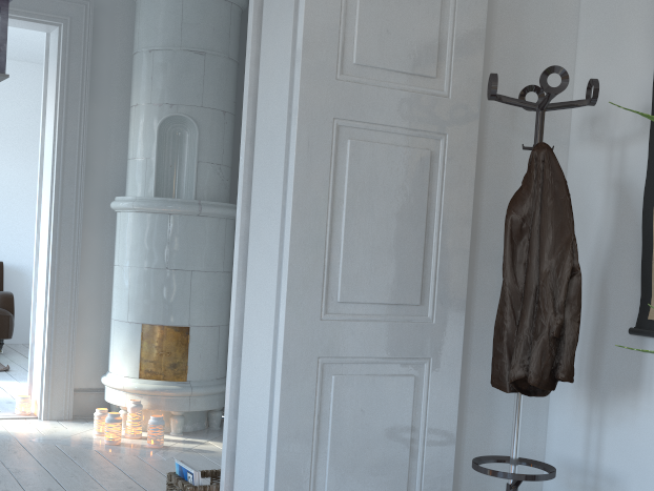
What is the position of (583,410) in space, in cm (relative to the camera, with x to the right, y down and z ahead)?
(88, 57, 324)

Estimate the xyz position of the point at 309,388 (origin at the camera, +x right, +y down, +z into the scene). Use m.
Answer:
(-0.05, 0.43, 2.79)

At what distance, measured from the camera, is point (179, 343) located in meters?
5.22

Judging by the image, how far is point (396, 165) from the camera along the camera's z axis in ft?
9.60

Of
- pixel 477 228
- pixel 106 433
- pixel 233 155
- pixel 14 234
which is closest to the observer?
pixel 477 228

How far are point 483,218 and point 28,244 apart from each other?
7.02 meters

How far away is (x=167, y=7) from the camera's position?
5285 mm

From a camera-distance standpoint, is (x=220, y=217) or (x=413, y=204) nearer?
(x=413, y=204)

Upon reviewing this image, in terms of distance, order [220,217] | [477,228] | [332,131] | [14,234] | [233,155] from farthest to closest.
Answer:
[14,234] → [233,155] → [220,217] → [477,228] → [332,131]

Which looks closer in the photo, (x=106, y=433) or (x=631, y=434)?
(x=631, y=434)

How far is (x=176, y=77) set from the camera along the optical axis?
527cm

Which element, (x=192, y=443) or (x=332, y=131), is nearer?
(x=332, y=131)

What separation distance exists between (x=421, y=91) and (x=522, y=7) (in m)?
0.58

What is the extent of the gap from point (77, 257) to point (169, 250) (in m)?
0.67

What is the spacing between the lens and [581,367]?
325 cm

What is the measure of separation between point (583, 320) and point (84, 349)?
3.32 metres

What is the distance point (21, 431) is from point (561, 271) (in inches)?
136

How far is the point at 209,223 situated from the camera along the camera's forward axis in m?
5.29

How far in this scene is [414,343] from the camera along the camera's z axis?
297cm

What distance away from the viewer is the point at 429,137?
118 inches

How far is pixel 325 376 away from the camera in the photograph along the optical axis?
2824 mm

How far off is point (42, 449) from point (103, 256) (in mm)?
1383

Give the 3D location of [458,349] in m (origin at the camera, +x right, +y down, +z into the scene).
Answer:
(0.43, 0.34, 3.06)
